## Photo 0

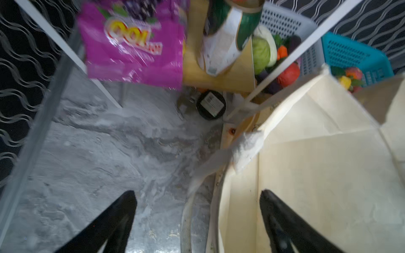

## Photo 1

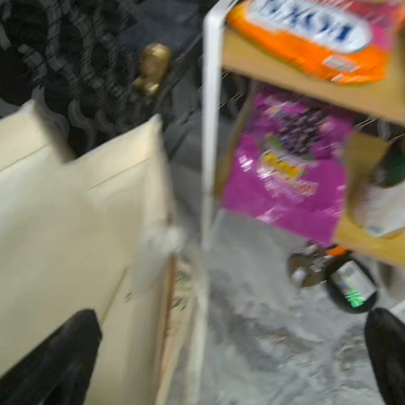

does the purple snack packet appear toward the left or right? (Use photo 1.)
right

